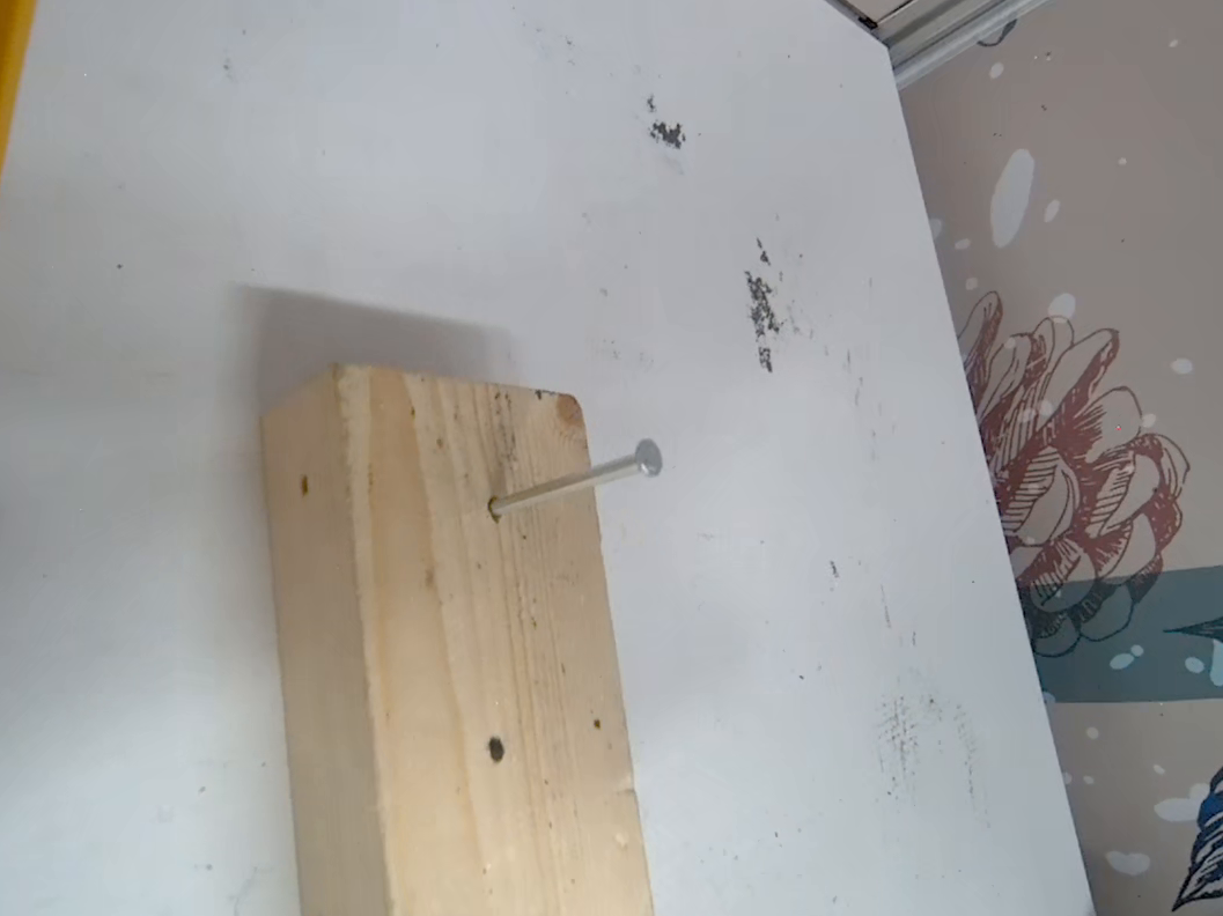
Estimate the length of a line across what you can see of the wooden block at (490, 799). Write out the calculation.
Real size ≈ 8.4 cm
Opposite edges: (296, 816), (632, 787)
Size in pixels = √((632 - 296)² + (816 - 787)²) = 337 px
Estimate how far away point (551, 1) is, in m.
0.316
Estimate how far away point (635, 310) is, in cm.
31.6
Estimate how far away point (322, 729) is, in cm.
17.2
